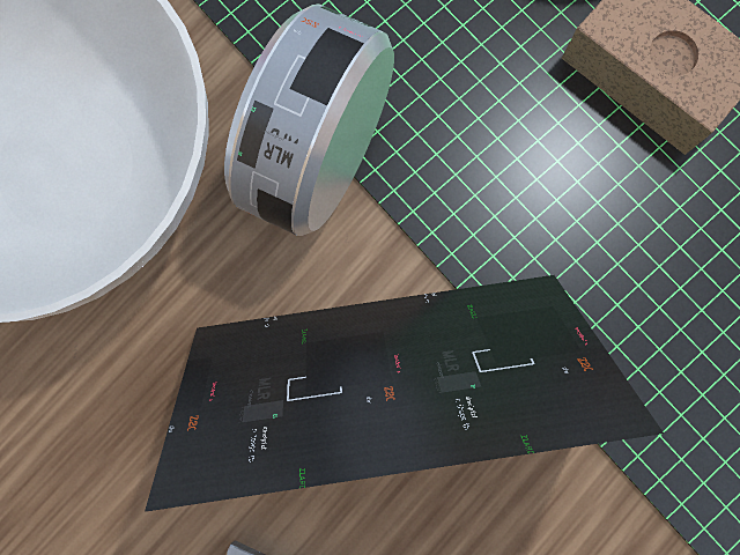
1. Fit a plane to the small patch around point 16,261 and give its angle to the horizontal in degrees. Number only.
38
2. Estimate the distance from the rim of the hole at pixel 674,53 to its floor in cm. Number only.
0.4
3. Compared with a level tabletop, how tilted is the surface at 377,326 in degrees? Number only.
54
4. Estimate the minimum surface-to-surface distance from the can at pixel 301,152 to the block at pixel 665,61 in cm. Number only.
8.2
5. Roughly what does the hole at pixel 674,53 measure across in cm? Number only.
2.1
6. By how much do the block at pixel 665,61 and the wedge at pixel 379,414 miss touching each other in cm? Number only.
8.1
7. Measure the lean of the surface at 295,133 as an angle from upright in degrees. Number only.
66
